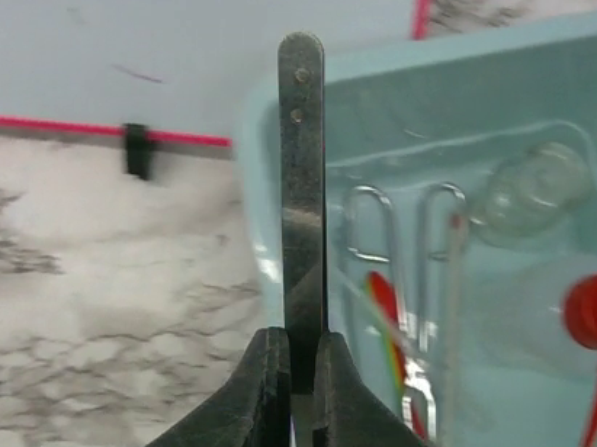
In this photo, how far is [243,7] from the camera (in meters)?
0.332

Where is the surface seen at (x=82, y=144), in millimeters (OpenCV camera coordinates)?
(-139, -50, 415)

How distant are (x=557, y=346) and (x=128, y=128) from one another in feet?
0.860

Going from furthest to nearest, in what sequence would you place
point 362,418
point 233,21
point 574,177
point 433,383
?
1. point 433,383
2. point 233,21
3. point 574,177
4. point 362,418

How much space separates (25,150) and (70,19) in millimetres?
106

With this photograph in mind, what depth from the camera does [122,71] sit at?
362mm

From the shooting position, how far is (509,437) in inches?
14.71

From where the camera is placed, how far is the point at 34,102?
1.246ft

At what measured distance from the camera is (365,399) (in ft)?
0.317

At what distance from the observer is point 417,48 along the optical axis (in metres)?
0.268

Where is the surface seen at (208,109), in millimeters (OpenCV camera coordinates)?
(-51, -65, 369)

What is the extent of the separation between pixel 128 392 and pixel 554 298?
0.255m

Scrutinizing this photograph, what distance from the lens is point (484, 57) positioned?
270 millimetres

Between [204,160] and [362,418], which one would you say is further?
[204,160]

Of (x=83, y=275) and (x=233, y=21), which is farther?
(x=83, y=275)

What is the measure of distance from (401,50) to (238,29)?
0.351 feet

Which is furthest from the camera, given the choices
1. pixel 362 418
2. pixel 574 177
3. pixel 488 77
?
pixel 574 177

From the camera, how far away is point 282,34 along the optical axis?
337 millimetres

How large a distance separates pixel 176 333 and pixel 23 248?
0.364 feet

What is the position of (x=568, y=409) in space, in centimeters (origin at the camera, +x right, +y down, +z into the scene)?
(16.7, 11.5, 37.4)

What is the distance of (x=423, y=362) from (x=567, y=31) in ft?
0.673

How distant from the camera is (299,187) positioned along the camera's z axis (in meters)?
0.134

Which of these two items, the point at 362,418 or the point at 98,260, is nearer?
the point at 362,418
